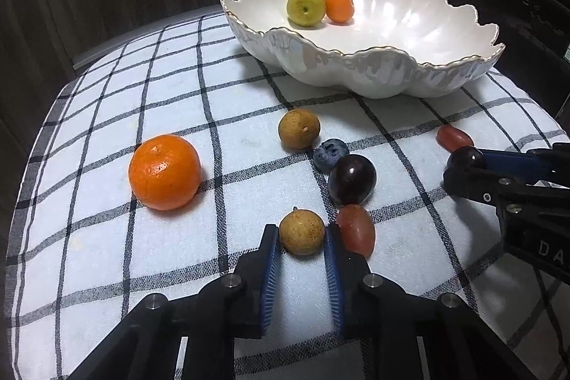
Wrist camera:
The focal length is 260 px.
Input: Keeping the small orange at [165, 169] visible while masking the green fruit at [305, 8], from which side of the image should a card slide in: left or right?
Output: Right.
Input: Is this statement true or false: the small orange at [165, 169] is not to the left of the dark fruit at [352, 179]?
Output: False.
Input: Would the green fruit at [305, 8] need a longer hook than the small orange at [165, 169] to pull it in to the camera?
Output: Yes.
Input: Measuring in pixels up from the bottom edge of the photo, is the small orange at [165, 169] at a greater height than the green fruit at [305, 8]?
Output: No.
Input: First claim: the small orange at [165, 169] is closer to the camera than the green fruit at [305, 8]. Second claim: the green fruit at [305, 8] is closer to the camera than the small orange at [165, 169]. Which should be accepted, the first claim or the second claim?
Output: The first claim.
